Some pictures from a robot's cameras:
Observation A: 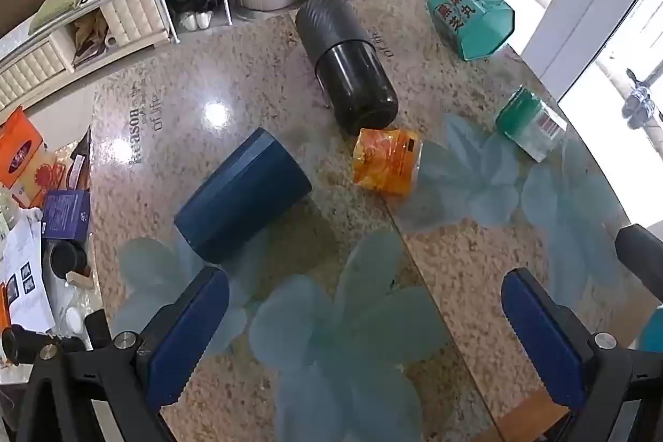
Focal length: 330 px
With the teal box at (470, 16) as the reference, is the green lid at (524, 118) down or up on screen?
down

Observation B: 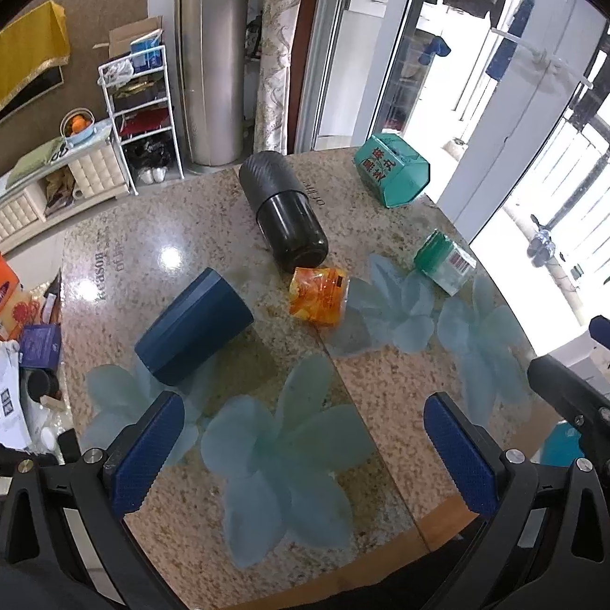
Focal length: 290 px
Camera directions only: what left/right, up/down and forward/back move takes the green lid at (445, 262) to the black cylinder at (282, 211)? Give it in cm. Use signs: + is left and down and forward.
(21.1, -5.2, -2.2)

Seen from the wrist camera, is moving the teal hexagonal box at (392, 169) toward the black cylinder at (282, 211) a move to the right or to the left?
left

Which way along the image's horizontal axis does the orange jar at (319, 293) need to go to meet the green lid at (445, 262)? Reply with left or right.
right

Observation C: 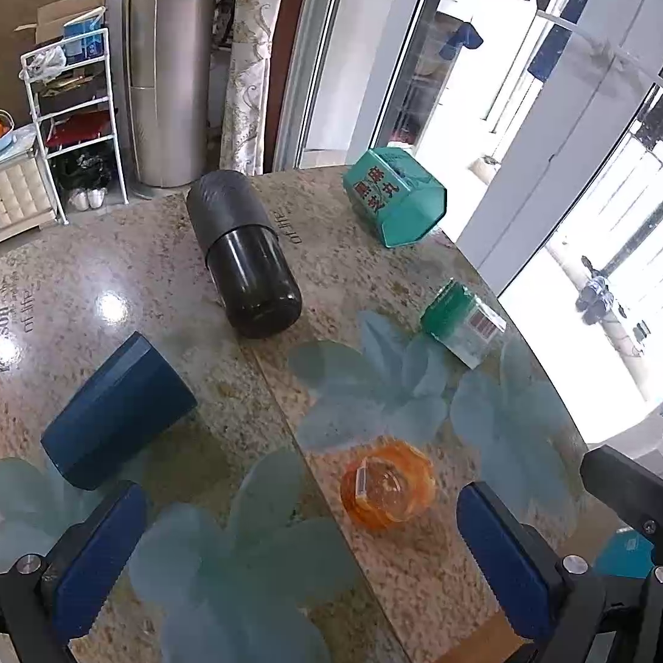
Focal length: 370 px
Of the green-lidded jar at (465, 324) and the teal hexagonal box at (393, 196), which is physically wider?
teal hexagonal box

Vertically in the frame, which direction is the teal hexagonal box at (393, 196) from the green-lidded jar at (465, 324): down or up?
up

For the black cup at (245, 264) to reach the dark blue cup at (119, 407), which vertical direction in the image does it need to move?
down

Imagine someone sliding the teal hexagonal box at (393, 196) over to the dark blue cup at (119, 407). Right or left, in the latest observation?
left

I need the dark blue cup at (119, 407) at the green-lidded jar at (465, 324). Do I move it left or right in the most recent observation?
right

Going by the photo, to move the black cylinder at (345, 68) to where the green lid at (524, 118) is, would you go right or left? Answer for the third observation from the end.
right

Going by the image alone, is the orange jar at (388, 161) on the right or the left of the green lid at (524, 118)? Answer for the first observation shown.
left

